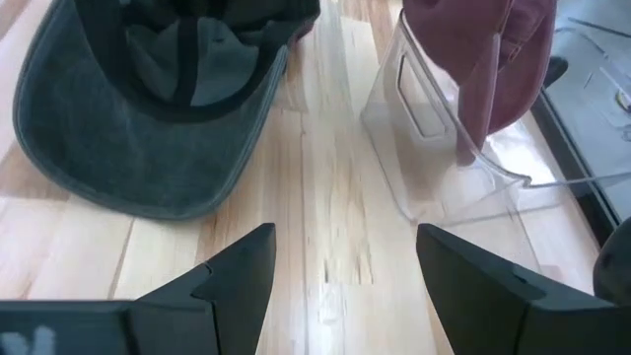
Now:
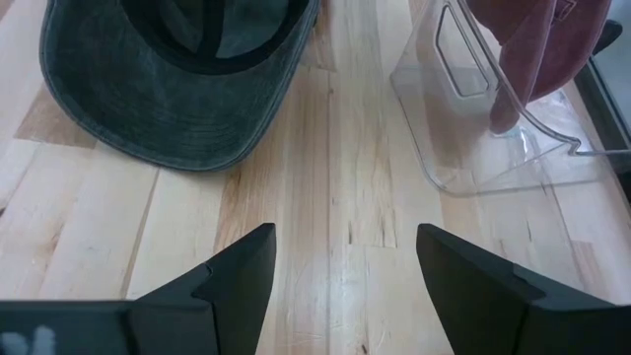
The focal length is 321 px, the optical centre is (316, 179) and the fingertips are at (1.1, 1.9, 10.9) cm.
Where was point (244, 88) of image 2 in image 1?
[218, 135]
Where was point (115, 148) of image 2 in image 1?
[89, 200]
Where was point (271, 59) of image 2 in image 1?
[244, 106]
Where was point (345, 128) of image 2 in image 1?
[318, 169]
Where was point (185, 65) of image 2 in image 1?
[160, 115]
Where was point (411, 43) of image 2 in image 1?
[377, 84]
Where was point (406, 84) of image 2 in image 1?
[376, 121]
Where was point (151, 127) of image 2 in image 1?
[125, 178]
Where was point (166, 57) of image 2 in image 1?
[140, 108]
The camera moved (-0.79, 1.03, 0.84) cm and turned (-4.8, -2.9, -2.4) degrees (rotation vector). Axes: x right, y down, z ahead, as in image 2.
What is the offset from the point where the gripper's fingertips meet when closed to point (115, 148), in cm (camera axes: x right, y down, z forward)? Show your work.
In image 1: (89, 200)
Lens distortion: small
With the camera's turn undone = (89, 200) rotated by (4.8, 2.9, 2.4) degrees = (113, 164)
Shift in y = 164 − 148 = 16 px
Pixels from centre = 164 − 179 = -15 px
Depth = (focal length × move down − pixels from centre × move ahead) ÷ shift = (321 × 1.03 − (-15) × 0.84) ÷ 16 = (330.63 − (-12.6)) ÷ 16 = 343.23 ÷ 16 = 21.5 cm
Right of the camera = (x − centre x) × depth ÷ focal length = (115 − 316) × 21.5 ÷ 321 = -13.5 cm
Down from the camera = (y − centre y) × depth ÷ focal length = (148 − 179) × 21.5 ÷ 321 = -2.1 cm
Offset = (right, down, depth) − fingertips = (-13.5, -2.1, 21.5) − (1.1, 1.9, 10.9) = (-14.6, -4.0, 10.6) cm
Between the fingers? no
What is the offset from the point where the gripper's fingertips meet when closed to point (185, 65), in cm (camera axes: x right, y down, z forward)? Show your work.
In image 1: (160, 115)
Lens distortion: small
With the camera's turn undone = (160, 115) rotated by (4.8, 2.9, 2.4) degrees = (180, 82)
Shift in y = 82 − 65 = 17 px
Pixels from centre = 82 − 179 = -97 px
Depth = (focal length × move down − pixels from centre × move ahead) ÷ shift = (321 × 1.03 − (-97) × 0.84) ÷ 17 = (330.63 − (-81.48)) ÷ 17 = 412.11 ÷ 17 = 24.2 cm
Right of the camera = (x − centre x) × depth ÷ focal length = (185 − 316) × 24.2 ÷ 321 = -9.9 cm
Down from the camera = (y − centre y) × depth ÷ focal length = (65 − 179) × 24.2 ÷ 321 = -8.6 cm
Offset = (right, down, depth) − fingertips = (-9.9, -8.6, 24.2) − (1.1, 1.9, 10.9) = (-11.0, -10.5, 13.3) cm
Between the fingers? no
